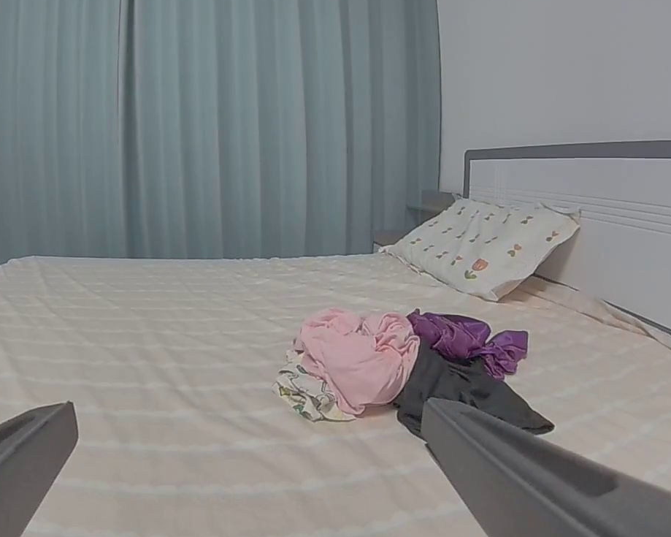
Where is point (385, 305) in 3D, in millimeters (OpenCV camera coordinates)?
(137, 101, 1051)

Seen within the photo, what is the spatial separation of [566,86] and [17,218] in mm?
2483

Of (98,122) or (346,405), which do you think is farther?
(98,122)

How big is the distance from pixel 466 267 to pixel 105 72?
70.91 inches

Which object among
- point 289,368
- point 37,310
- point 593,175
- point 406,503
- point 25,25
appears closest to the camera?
point 406,503

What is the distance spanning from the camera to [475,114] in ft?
5.299

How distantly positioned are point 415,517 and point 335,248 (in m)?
1.610

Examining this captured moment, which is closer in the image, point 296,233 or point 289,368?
point 289,368

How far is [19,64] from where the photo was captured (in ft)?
4.360

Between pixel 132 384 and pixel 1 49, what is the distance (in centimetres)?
204.0

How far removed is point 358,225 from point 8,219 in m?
1.896

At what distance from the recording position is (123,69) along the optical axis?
1.491m

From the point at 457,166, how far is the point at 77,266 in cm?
176.6

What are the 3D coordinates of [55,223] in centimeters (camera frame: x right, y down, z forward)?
(-142.2, -20.7, 158.9)

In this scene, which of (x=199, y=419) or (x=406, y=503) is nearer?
(x=406, y=503)

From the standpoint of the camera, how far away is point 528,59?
123.2 centimetres

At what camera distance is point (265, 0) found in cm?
157.4

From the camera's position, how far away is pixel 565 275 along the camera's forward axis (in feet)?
3.788

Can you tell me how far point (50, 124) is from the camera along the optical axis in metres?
1.461

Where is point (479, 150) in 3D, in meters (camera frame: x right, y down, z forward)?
(0.628, -0.482, 1.571)

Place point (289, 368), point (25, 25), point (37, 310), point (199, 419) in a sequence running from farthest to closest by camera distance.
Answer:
point (25, 25)
point (37, 310)
point (289, 368)
point (199, 419)

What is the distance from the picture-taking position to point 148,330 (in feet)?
2.622

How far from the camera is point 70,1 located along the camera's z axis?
4.322 feet
